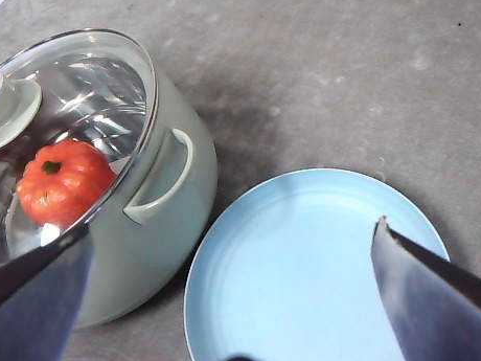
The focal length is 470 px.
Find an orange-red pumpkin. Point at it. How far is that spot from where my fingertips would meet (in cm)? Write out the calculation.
Where the fingertips would meet: pixel (232, 235), depth ≈ 13.4 cm
Orange-red pumpkin: pixel (63, 183), depth ≈ 39.0 cm
Forward = object depth − fingertip depth = 39.0 − 13.4 = 25.6 cm
Right of the fingertips ≈ -14.0 cm
Down from the fingertips ≈ 0.7 cm
Total distance = √(forward² + right² + down²) = √(25.6² + (-14.0)² + 0.7²) = 29.2 cm
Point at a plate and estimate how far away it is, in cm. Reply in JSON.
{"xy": [308, 281], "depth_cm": 37.0}
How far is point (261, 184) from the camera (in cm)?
40.7
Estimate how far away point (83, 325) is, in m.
0.379
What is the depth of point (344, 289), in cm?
35.6
